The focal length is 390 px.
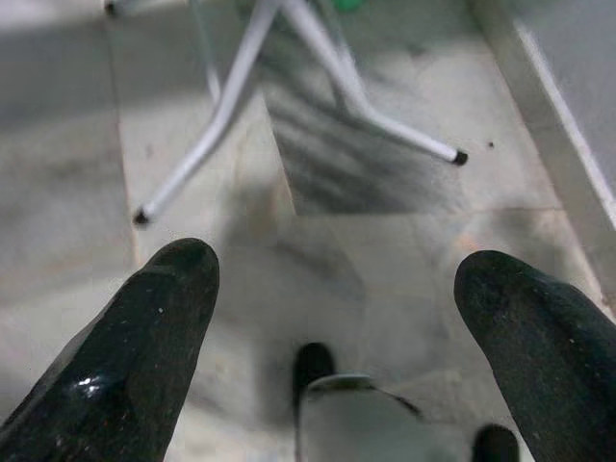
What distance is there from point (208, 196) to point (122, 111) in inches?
10.42

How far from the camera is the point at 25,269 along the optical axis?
65.9 centimetres

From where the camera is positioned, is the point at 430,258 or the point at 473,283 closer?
the point at 473,283

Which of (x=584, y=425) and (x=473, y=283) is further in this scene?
(x=473, y=283)

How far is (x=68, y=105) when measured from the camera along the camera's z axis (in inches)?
30.77

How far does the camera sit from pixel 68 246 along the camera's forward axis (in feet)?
2.196

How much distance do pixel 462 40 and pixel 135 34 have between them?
701mm

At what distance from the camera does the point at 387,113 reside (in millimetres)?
770

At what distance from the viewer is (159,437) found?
69 millimetres

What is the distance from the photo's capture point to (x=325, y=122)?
29.57 inches

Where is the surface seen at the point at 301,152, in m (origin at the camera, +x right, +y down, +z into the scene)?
(-0.020, -0.146, 0.730)

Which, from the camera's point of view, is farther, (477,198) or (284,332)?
(477,198)

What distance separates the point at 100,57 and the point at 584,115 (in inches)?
36.75

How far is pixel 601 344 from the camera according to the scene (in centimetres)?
6.0

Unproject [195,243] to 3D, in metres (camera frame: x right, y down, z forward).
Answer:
(-0.028, 0.003, 0.095)

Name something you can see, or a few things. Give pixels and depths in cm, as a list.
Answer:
- floor (405, 242): 69.1 cm

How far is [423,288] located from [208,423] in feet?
1.346

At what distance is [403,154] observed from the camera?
742mm
